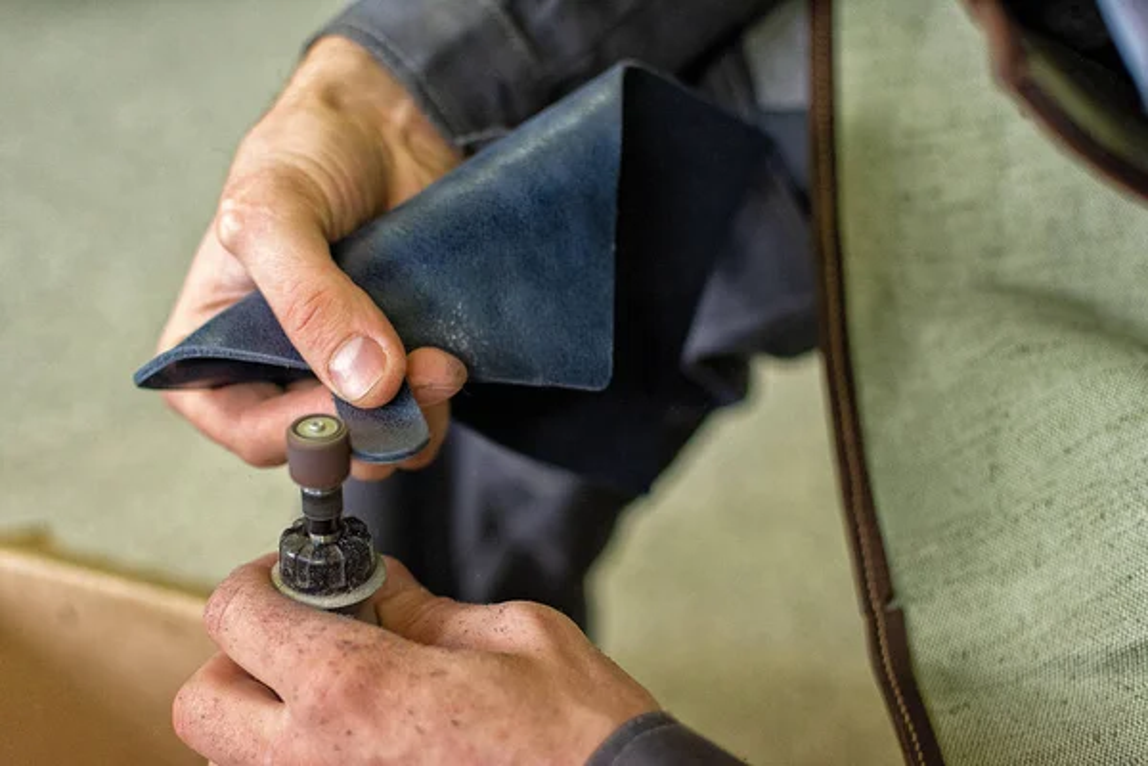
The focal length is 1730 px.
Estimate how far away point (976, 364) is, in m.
0.539
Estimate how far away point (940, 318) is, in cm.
55.9
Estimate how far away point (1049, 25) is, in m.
0.507
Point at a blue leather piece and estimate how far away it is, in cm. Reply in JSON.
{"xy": [538, 278], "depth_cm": 48.4}
